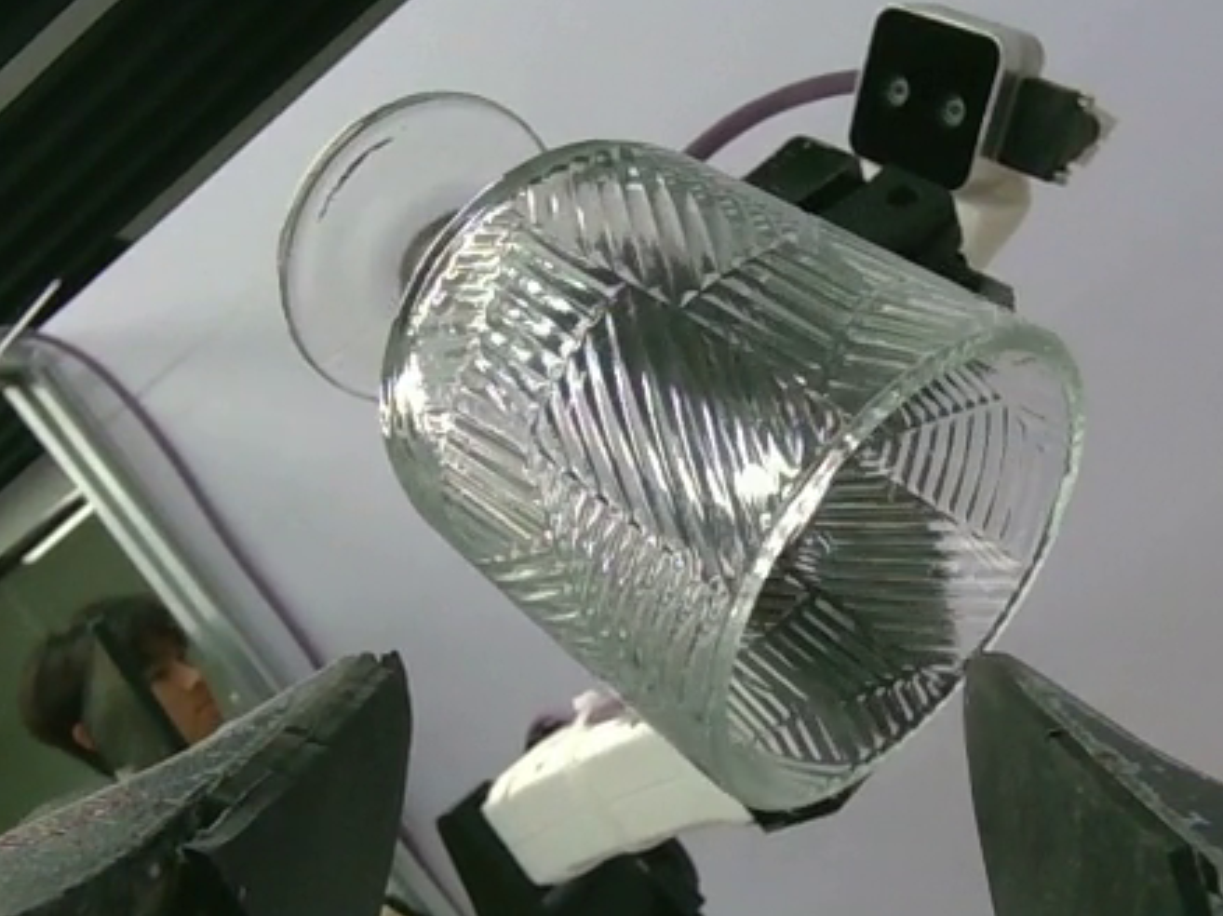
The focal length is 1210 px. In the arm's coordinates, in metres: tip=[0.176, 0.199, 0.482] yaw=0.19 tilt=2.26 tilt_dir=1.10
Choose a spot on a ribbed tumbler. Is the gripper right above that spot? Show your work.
Ribbed tumbler: at (730, 431)
Where the gripper would land: (677, 677)
Offset right in the picture: about 0.022 m
Offset up in the picture: about -0.010 m (measured in the arm's xy plane; from this camera angle, the point appears above the landing spot)
Picture right, in the arm's axes = (cos(yaw), sin(yaw)) = (cos(0.19), sin(0.19)) = (0.982, 0.189)
Picture up, in the arm's axes = (-sin(yaw), cos(yaw)) = (-0.189, 0.982)
Move = offset right * picture right + offset up * picture up = 0.022 * (0.982, 0.189) + (-0.010) * (-0.189, 0.982) = (0.023, -0.006) m
Goal = tip + move = (0.176, 0.199) + (0.023, -0.006) = (0.199, 0.193) m
Distance to move = sqrt(0.023^2 + (-0.006)^2) = 0.024 m
Lined up (within 0.02 m)? 0.024 >= 0.02, so no
